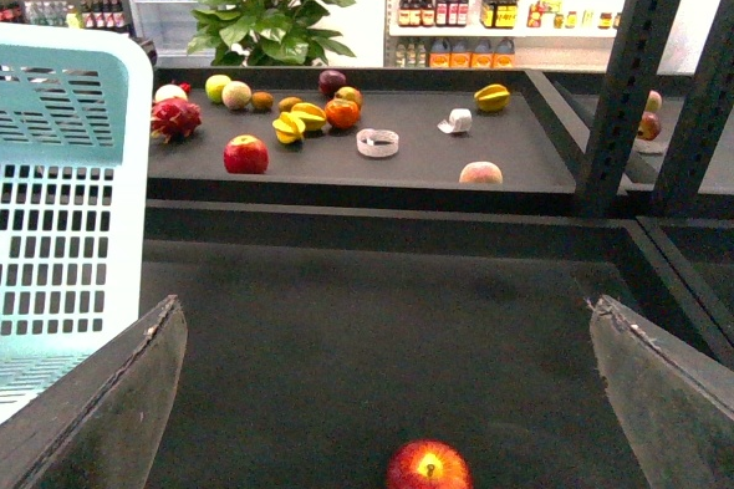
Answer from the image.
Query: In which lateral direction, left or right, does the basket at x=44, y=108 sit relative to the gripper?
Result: Left.
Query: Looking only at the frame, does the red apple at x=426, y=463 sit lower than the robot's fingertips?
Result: Yes.
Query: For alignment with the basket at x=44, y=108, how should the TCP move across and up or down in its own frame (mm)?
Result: Left by 268 millimetres, down by 81 millimetres.
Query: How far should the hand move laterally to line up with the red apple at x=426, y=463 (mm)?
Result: Right by 72 millimetres.
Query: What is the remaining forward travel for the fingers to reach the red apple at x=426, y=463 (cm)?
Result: 19.0 centimetres.
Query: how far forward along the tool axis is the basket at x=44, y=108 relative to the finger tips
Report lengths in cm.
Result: 33.9 centimetres.
